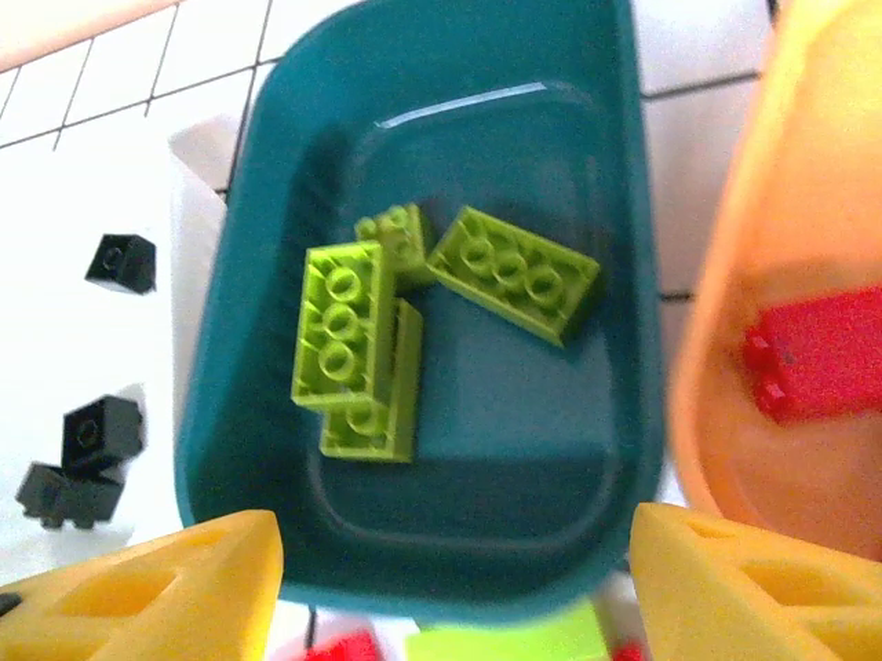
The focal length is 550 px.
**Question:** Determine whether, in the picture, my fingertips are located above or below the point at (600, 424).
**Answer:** The fingertips appear below the point at (600, 424) in the picture.

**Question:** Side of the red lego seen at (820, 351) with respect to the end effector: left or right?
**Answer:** Right!

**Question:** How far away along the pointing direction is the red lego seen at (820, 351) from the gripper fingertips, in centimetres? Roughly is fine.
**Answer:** Roughly 7 cm.

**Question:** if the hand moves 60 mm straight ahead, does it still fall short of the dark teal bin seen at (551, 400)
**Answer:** yes

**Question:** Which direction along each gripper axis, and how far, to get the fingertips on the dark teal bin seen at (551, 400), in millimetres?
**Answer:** Move 41 mm to the right, 45 mm down and 112 mm forward.

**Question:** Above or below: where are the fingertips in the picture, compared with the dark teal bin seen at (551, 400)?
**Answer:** In the picture, the fingertips are below the dark teal bin seen at (551, 400).

